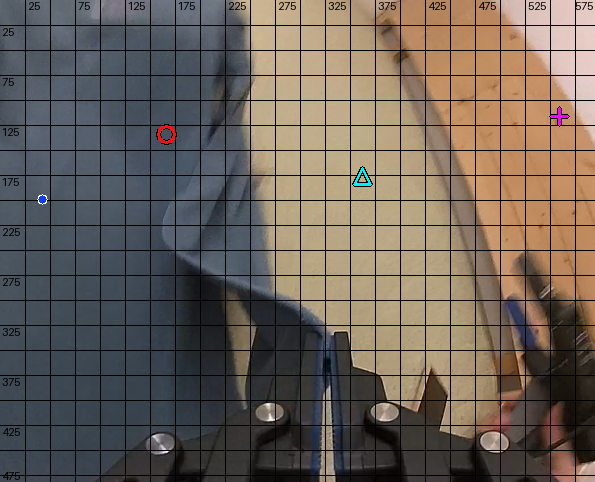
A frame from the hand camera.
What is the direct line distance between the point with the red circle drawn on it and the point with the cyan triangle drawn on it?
13.9 inches
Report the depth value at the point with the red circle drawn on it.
11.5 inches
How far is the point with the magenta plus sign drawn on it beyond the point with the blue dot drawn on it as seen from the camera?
19.9 inches
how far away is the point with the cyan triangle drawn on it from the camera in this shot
22.3 inches
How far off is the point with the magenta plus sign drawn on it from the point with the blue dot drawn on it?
41.8 inches
